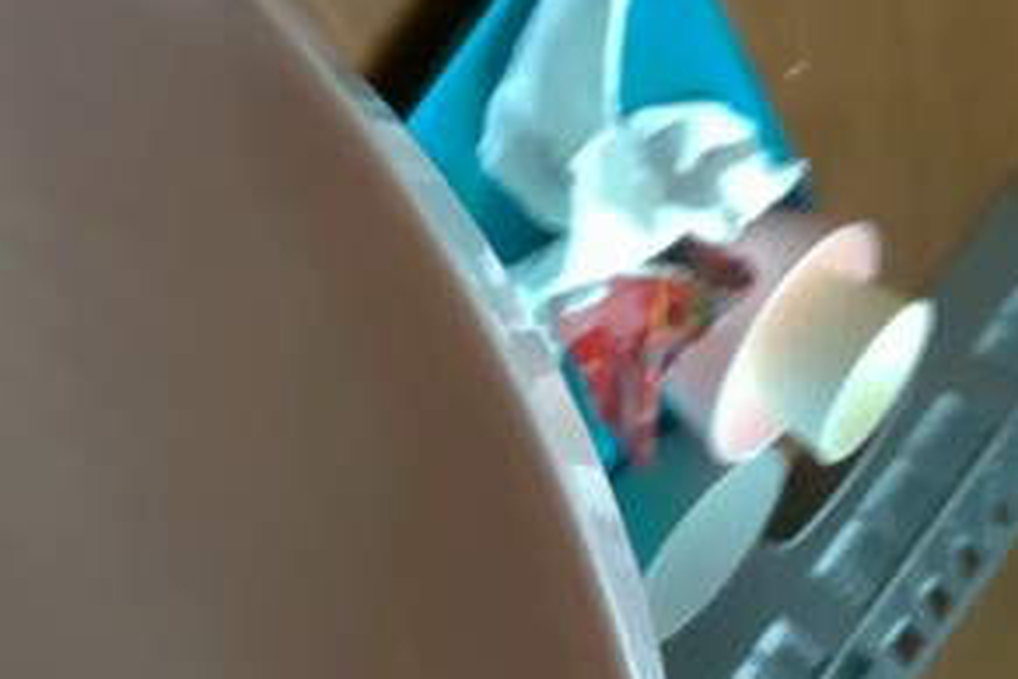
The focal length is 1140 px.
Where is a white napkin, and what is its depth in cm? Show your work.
Pixel: (645, 176)
Edge pixels: (531, 12), (670, 243)
Apparent size = sqrt((670 - 531)^2 + (243 - 12)^2) = 270 px
Actual size ≈ 8.2 cm
Depth = focal length * actual size / apparent size = 1140 * 8.2 / 270 = 34.6 cm
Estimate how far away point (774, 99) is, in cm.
45.3
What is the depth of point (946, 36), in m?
0.55
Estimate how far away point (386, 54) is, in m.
0.29
